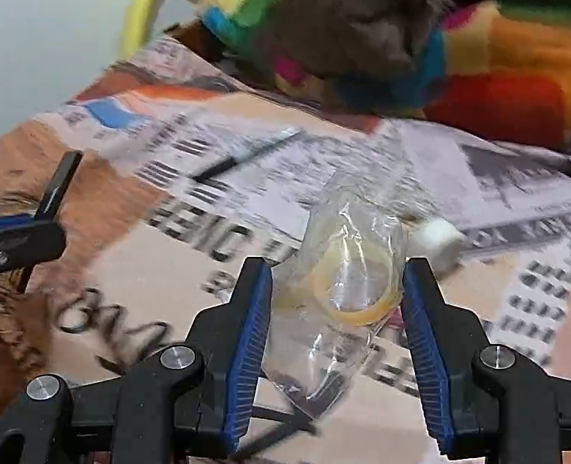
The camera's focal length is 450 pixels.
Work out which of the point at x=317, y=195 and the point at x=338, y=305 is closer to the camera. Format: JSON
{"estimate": "point at x=338, y=305"}
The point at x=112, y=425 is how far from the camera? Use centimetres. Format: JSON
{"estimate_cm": 7.2}
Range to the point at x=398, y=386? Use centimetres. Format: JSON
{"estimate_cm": 27.3}
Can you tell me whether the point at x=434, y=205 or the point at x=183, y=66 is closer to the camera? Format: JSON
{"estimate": "point at x=434, y=205"}
